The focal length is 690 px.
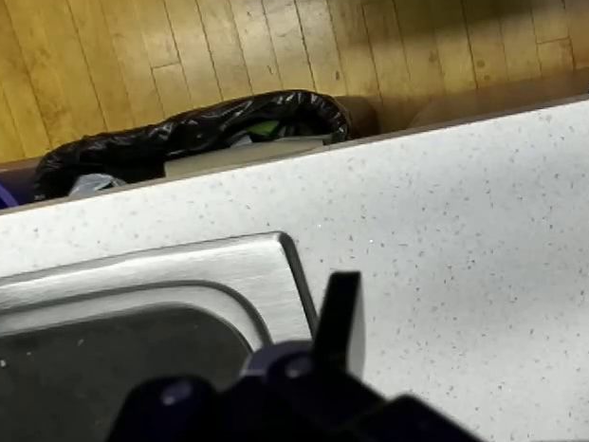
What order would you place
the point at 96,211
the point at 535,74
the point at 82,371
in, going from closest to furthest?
the point at 96,211, the point at 82,371, the point at 535,74

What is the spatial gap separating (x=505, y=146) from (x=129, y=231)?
242mm

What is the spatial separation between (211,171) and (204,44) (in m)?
0.934

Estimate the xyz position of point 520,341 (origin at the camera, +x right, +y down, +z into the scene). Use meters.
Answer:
(0.142, 0.077, 0.422)

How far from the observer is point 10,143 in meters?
1.479

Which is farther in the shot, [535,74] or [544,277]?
[535,74]

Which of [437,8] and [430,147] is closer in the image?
[430,147]

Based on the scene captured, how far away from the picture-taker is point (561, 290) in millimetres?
408

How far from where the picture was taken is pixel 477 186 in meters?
0.404

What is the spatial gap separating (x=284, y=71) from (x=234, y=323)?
909 mm

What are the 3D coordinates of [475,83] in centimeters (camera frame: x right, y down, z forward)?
(32.8, -25.0, 122.4)

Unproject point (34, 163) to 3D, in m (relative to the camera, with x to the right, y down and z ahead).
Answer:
(-0.448, -0.101, 1.323)

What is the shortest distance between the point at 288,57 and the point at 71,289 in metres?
0.894

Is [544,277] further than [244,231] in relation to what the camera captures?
No

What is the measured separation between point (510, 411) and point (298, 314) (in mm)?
152

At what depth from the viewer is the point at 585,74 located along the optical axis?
1147 millimetres

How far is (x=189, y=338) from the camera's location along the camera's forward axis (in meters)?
0.479

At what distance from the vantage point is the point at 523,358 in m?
0.424

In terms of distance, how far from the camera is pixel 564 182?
1.284 feet

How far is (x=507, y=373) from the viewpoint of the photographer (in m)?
0.429

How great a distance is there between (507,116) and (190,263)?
219mm

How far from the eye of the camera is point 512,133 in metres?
0.392

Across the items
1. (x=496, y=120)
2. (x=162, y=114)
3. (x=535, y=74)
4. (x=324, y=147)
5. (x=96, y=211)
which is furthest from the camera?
(x=162, y=114)
